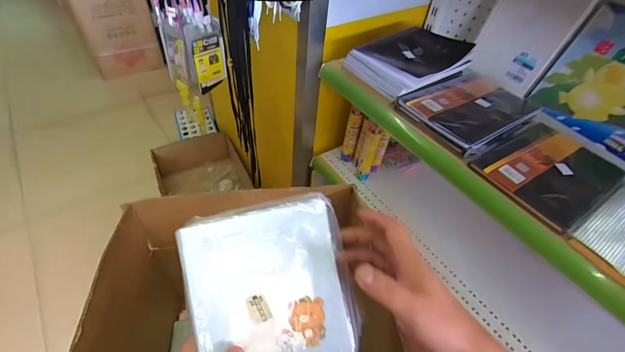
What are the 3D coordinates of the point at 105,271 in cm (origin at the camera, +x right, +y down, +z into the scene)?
(-29.4, 13.6, 44.5)

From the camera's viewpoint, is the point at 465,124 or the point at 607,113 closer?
the point at 465,124

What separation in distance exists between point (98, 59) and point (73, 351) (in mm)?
1892

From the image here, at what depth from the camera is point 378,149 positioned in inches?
30.75

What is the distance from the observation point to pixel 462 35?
757 mm

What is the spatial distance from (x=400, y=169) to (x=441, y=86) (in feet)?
0.962

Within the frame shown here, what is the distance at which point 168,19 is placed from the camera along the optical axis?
0.669 meters

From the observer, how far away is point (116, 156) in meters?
1.174

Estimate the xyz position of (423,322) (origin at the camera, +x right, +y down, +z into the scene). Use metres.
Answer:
(0.086, 0.113, 0.242)

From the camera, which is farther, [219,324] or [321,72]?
[321,72]

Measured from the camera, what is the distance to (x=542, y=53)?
594 mm

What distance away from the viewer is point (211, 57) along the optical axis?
759 millimetres

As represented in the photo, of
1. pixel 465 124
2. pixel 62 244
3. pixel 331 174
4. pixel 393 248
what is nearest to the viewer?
pixel 393 248

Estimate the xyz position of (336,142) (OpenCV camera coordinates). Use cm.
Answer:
(7.0, -9.6, 90.5)

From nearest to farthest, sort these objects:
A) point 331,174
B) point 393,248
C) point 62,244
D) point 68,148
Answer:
point 393,248 < point 331,174 < point 62,244 < point 68,148

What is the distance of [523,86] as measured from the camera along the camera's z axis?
2.067 feet

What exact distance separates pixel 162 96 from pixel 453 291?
182.9 centimetres

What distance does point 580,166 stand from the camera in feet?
1.564

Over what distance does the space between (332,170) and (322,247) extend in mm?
558

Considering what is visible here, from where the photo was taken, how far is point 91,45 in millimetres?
1720

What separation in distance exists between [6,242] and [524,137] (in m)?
1.618

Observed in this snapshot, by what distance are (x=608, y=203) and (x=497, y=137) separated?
0.173 metres

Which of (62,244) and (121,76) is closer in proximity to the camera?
(62,244)
